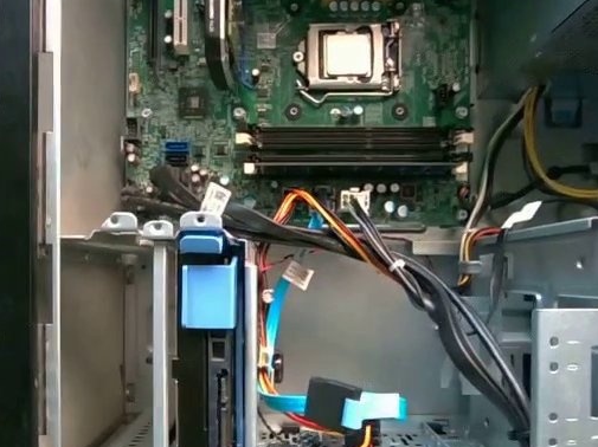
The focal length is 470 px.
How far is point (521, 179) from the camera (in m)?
0.335
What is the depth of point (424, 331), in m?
0.349
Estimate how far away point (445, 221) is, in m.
0.331
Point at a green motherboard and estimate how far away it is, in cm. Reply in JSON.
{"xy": [175, 103], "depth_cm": 33.3}
